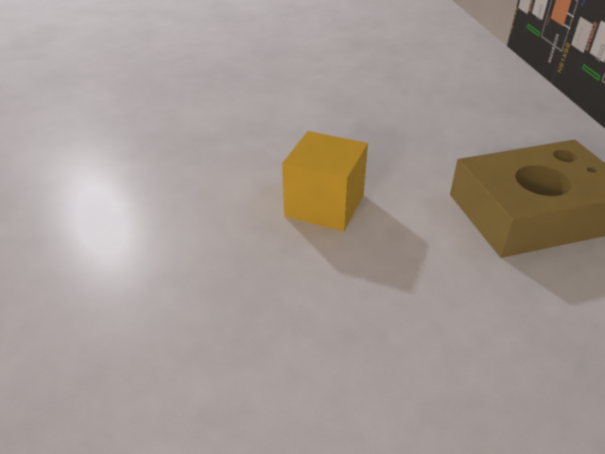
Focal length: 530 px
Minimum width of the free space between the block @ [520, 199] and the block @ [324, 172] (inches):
2 inches
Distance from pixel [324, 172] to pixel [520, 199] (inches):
4 inches
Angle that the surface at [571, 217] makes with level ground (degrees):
90 deg
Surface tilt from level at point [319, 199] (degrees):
90 deg
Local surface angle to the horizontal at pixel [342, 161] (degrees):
0 deg
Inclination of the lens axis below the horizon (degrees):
41 deg
